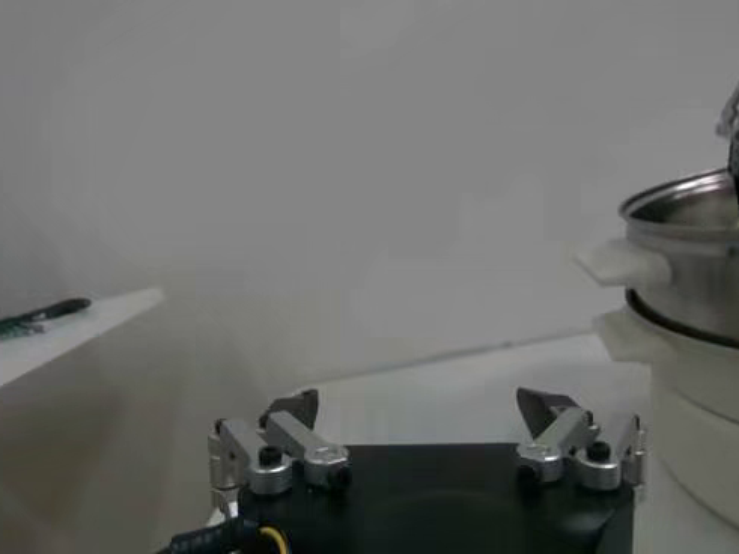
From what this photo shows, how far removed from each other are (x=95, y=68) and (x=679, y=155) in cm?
80.6

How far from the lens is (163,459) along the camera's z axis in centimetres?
86.4

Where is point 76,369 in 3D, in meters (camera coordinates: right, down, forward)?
(-0.492, 0.156, 0.844)

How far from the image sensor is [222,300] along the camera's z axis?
0.774m

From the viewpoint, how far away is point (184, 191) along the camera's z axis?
0.740 m

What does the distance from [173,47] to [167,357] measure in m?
0.464

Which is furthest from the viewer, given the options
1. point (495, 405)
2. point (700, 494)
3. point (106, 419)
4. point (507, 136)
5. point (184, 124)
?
point (106, 419)

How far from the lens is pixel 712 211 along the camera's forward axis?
44.2cm

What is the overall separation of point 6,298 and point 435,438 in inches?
28.88

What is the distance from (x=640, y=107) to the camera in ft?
2.054

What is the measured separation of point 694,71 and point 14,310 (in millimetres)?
1062

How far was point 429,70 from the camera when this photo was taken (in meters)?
0.652

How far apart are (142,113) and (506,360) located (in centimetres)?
62.1

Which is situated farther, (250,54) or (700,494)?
(250,54)

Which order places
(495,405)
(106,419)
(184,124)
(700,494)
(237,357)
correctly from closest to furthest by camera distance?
1. (700,494)
2. (495,405)
3. (184,124)
4. (237,357)
5. (106,419)

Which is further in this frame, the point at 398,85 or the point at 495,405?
the point at 398,85

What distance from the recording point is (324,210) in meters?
0.717

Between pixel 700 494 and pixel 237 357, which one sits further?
pixel 237 357

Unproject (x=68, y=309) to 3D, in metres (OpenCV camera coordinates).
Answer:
(-0.371, 0.040, 0.622)

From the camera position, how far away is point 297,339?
0.773m

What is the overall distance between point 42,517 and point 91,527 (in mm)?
96

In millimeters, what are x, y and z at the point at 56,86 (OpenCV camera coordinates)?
(-448, -272, 727)

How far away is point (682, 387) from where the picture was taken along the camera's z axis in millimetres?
323
